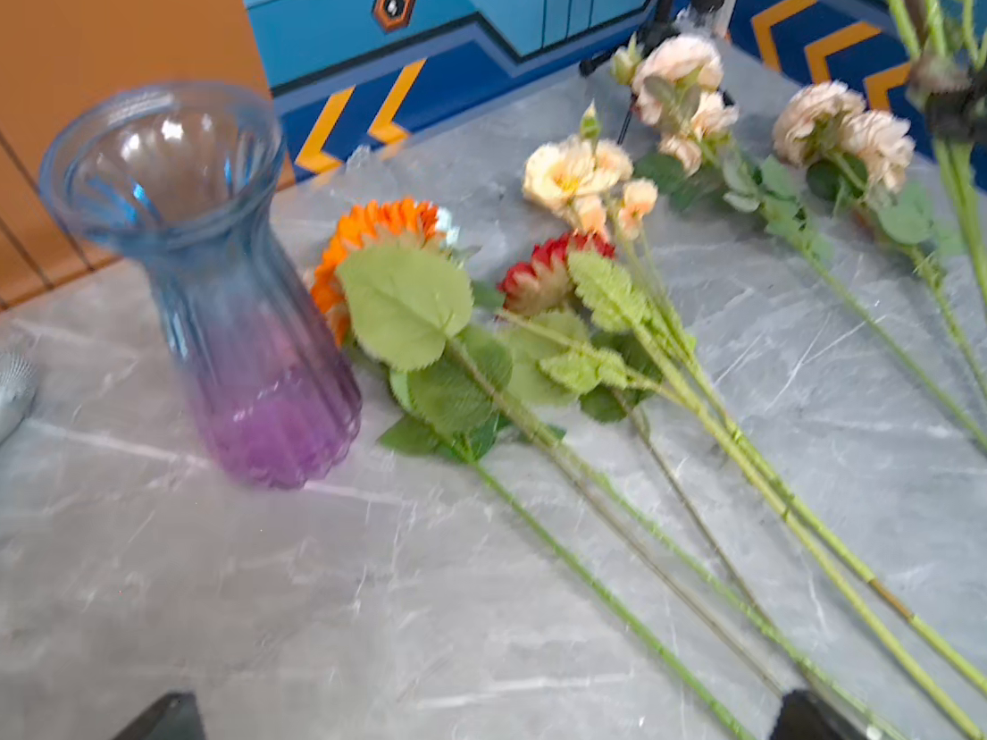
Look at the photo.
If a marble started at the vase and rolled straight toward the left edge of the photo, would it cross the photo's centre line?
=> no
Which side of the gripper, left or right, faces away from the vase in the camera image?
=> right
